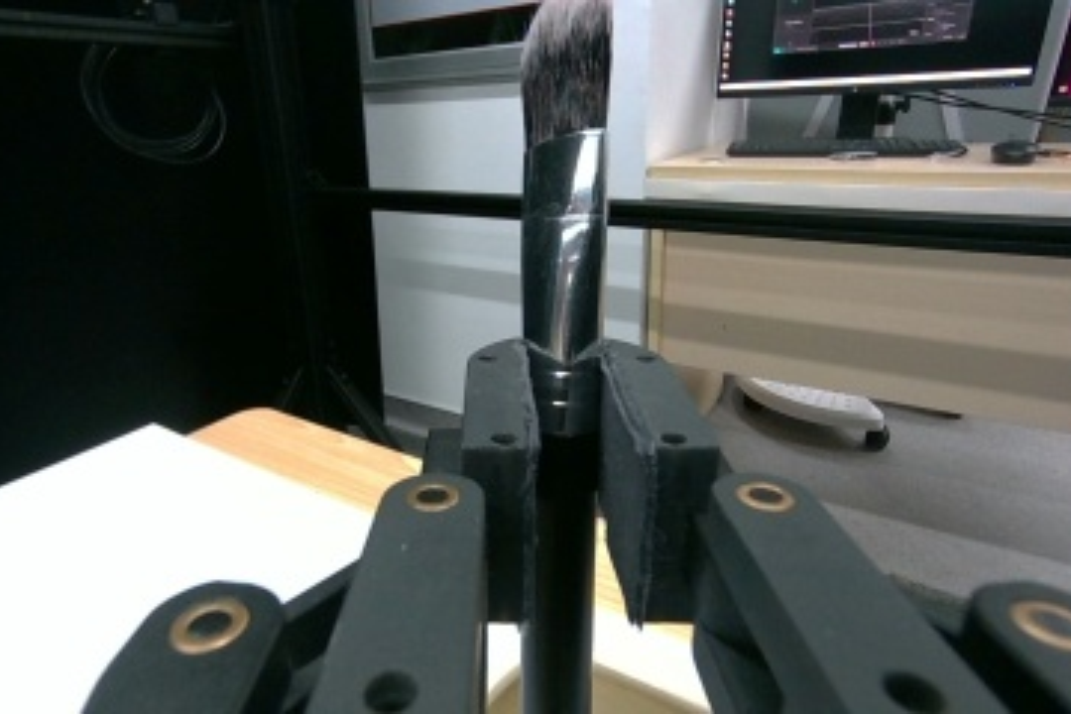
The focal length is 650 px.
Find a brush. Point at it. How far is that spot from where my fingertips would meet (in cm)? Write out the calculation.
Where the fingertips would meet: pixel (558, 394), depth: about 11.2 cm
Brush: pixel (575, 49), depth: about 8.2 cm
Ahead = object depth - fingertip depth = 8.2 - 11.2 = -3.0 cm
Right of the fingertips: about 0.0 cm
Down from the fingertips: about -4.6 cm
Straight-line distance = sqrt(ahead^2 + right^2 + down^2) = sqrt((-3.0)^2 + 0.0^2 + (-4.6)^2) = 5.5 cm
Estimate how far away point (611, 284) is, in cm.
141.6
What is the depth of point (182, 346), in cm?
143.5
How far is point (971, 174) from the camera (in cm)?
100.1
